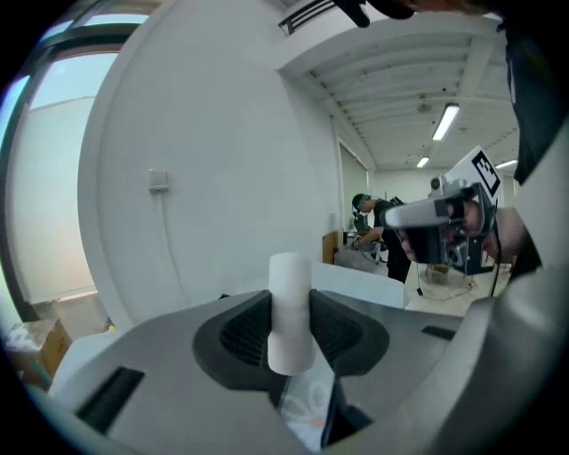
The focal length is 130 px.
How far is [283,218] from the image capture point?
39.38 inches

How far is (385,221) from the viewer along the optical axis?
14.1 cm

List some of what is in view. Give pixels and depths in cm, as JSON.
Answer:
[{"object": "cylinder", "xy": [288, 307], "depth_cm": 9.4}]

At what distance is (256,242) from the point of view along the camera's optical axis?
829 millimetres

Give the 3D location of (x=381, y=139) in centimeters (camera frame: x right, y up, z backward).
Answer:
(220.9, 199.7, -241.8)

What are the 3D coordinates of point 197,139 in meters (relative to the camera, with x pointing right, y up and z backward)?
(-0.436, 0.426, -0.521)

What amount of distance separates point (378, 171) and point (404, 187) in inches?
43.42

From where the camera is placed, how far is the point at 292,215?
1089mm

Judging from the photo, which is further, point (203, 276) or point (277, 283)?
point (203, 276)

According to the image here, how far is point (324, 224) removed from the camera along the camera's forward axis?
153.5 centimetres

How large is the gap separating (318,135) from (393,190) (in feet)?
14.137

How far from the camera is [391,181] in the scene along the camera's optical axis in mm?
3982

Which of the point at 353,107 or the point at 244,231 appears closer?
the point at 244,231

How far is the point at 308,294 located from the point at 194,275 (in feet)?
2.217

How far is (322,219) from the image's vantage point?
1.477 meters

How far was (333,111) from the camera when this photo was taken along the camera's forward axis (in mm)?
1558

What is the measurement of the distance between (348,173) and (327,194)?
150.3 cm
